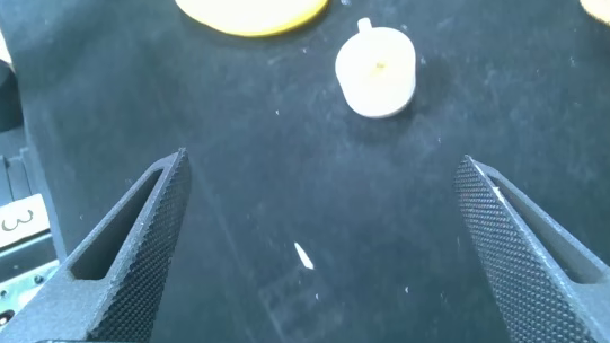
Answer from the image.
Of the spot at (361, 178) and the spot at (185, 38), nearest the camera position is the spot at (361, 178).
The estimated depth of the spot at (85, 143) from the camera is 38.4 centimetres.
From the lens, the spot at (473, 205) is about 12.3 centimetres away.
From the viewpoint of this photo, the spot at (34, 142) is 41.2 centimetres away.
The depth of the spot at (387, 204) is 26.2 centimetres.
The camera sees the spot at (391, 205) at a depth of 26.1 centimetres.
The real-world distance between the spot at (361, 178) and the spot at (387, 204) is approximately 2.8 centimetres.
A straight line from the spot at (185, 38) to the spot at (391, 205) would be 28.4 centimetres long.
